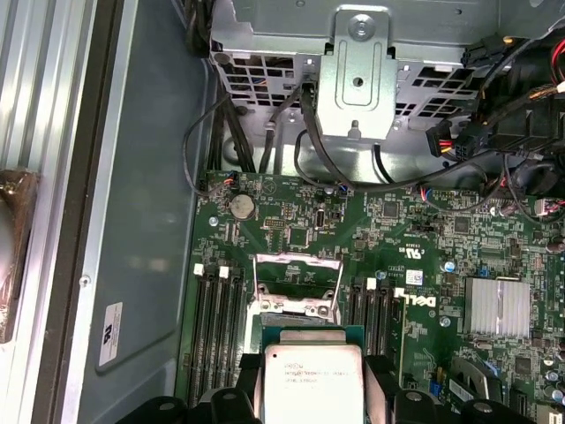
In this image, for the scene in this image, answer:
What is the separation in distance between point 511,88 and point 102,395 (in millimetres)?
296

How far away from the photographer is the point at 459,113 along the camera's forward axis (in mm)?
279

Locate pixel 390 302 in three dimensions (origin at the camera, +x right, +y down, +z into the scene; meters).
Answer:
(0.085, 0.067, 0.273)

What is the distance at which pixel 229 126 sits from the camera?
315 mm

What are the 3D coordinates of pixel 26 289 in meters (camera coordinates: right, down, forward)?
(-0.241, 0.068, 0.325)

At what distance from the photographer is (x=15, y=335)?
322mm

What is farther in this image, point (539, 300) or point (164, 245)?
point (539, 300)

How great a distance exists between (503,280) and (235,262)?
0.217 metres

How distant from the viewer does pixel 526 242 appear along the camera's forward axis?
0.916 ft

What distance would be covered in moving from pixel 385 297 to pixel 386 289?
1.1 centimetres

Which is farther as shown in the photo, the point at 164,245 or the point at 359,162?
the point at 359,162

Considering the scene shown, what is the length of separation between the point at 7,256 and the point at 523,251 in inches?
17.50

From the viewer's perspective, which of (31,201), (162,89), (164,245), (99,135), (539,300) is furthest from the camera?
(31,201)

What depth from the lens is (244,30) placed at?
227mm

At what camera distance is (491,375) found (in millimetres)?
212

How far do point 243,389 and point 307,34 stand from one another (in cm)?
20.7

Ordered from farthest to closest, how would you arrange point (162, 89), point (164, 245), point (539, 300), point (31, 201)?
point (31, 201) > point (539, 300) > point (164, 245) > point (162, 89)

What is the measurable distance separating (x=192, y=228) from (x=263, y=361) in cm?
17.2

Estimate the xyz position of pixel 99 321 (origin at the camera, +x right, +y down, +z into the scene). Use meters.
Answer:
(-0.090, 0.051, 0.169)

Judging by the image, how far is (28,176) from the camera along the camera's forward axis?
0.326m

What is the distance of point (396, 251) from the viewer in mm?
285

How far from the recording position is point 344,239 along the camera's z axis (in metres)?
0.289

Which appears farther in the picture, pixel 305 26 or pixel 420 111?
pixel 420 111
